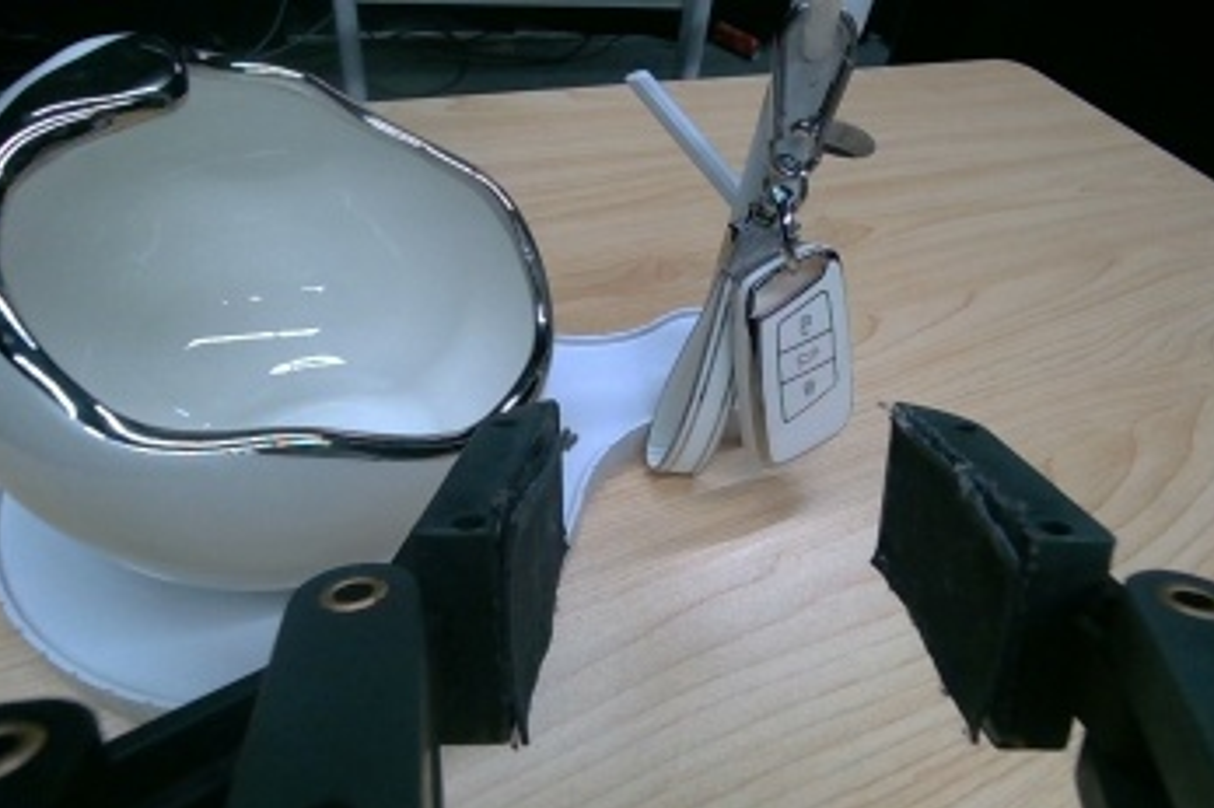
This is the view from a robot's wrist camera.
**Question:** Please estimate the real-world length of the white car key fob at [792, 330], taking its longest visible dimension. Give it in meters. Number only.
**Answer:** 0.063

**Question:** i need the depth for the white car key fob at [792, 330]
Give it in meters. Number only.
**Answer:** 0.229

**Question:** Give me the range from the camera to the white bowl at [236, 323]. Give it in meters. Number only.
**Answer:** 0.221

